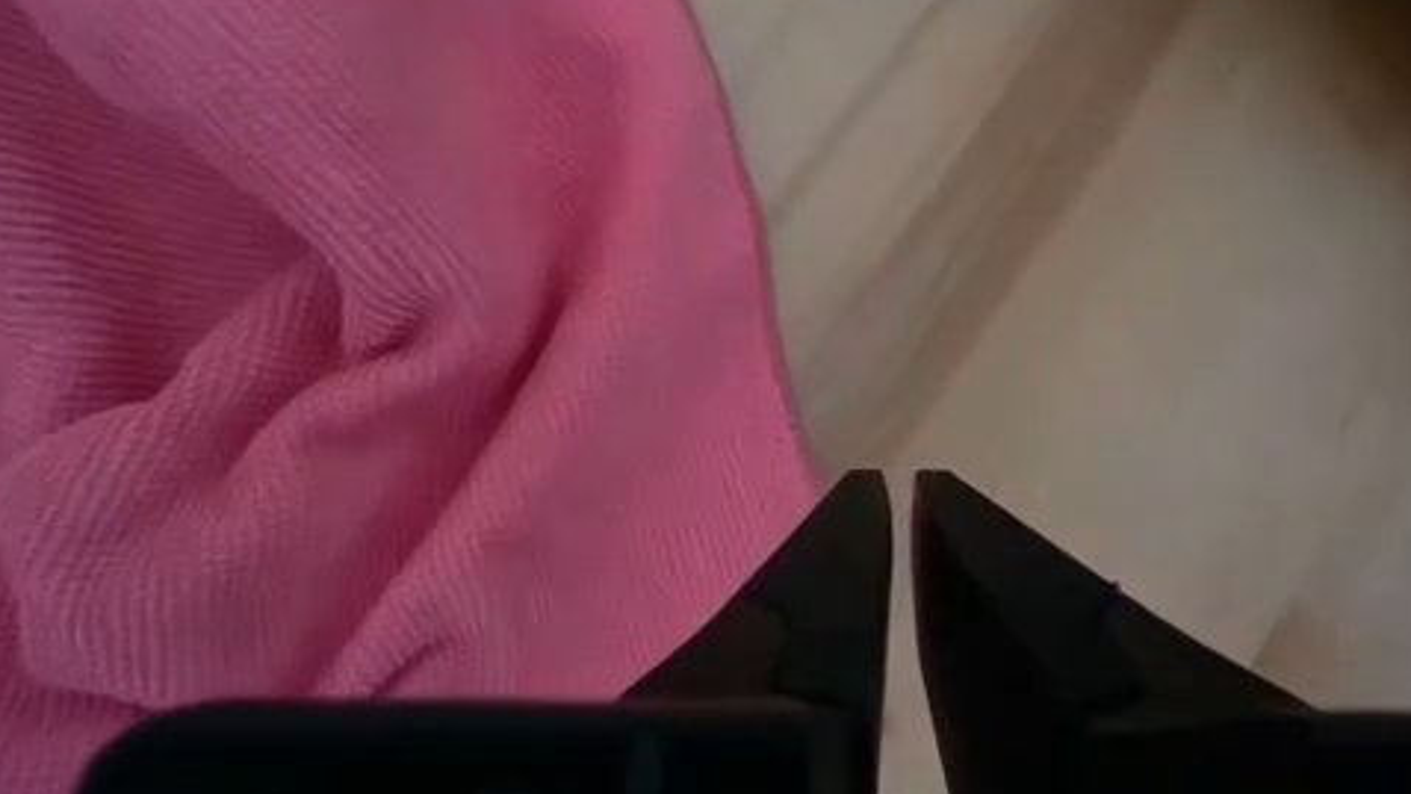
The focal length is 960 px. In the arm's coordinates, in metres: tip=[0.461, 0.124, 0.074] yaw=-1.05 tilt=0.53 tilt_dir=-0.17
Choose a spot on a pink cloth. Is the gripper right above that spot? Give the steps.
Pink cloth: pixel (258, 264)
Spot straight below the gripper: (737, 483)
Gap right in the picture ≈ -0.079 m
Gap up in the picture ≈ 0.036 m
Picture right, in the arm's axes = (cos(yaw), sin(yaw)) = (cos(-1.05), sin(-1.05)) = (0.498, -0.867)
Picture up, in the arm's axes = (-sin(yaw), cos(yaw)) = (0.867, 0.498)
Move = gap right * picture right + gap up * picture up = -0.079 * (0.498, -0.867) + 0.036 * (0.867, 0.498) = (-0.008, 0.086) m
Goal = tip + move = (0.461, 0.124) + (-0.008, 0.086) = (0.453, 0.210) m
Distance to move = sqrt((-0.008)^2 + 0.086^2) = 0.086 m
Lined up (within 0.02 m)? 0.086 >= 0.02, so no
